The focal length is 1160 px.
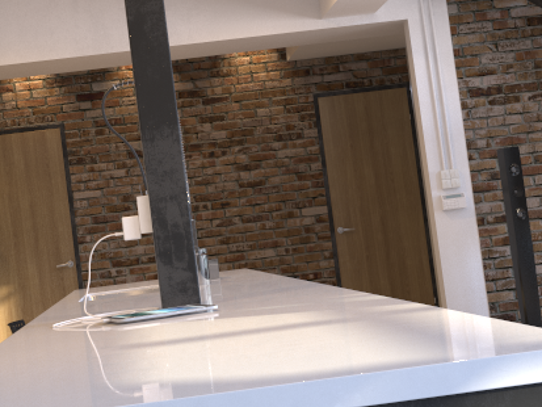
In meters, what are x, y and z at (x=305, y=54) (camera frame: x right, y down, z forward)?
(0.27, -1.18, 9.25)

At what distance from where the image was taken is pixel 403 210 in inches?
376

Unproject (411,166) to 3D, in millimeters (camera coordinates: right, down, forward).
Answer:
(1141, -307, 9575)

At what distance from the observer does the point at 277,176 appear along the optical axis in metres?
9.46

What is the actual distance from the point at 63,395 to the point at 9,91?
8119 millimetres

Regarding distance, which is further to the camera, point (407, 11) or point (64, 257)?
point (64, 257)

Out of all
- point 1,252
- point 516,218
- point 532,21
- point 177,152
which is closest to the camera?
point 177,152

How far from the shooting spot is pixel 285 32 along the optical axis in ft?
25.4

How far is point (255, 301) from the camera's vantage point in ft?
9.37

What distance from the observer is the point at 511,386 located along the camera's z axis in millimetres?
1313

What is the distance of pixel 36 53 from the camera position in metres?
7.53

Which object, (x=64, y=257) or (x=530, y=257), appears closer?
(x=530, y=257)

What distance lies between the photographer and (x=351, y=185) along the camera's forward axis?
952 centimetres

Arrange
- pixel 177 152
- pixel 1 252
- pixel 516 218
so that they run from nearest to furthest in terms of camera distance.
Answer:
pixel 177 152, pixel 516 218, pixel 1 252

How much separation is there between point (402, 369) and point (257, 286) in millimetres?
2296

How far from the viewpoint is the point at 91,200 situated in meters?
9.28

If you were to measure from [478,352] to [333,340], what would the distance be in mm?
359

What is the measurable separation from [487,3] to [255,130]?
2347 millimetres

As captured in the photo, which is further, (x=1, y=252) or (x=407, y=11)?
(x=1, y=252)

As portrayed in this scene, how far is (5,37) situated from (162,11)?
481 cm

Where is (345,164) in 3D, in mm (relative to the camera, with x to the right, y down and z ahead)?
(605, -316, 9515)

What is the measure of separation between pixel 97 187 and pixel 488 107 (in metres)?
3.22

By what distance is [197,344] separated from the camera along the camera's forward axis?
73.8 inches
